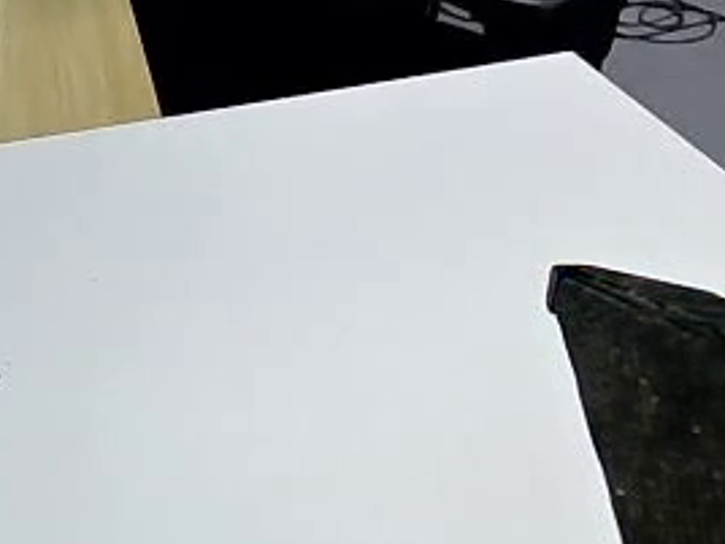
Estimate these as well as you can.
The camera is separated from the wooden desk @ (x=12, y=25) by 556 mm.
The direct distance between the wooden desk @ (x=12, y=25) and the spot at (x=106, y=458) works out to 424 mm.
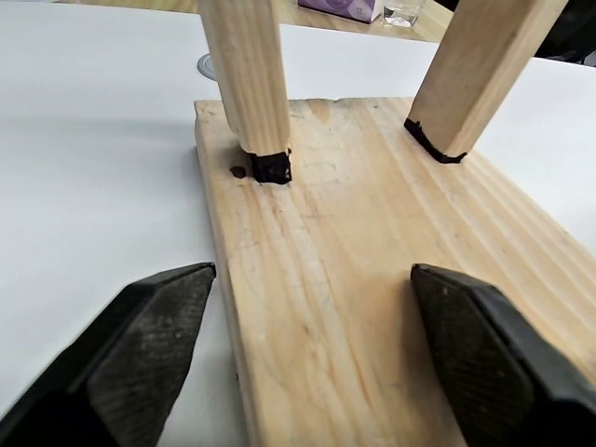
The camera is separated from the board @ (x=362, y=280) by 98 mm.
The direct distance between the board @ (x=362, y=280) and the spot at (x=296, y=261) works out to 24 mm.
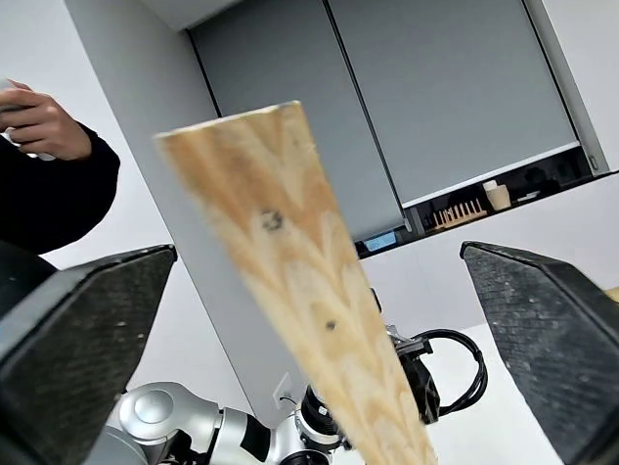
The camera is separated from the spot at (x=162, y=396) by 342 mm.
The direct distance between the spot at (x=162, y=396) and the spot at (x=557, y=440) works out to 388 mm.
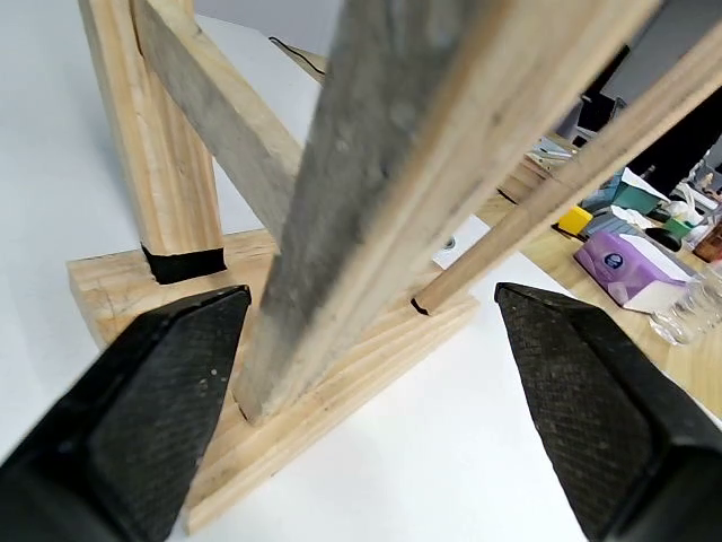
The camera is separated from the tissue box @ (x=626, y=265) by 494 mm.
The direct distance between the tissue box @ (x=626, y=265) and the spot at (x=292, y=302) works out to 565 mm.
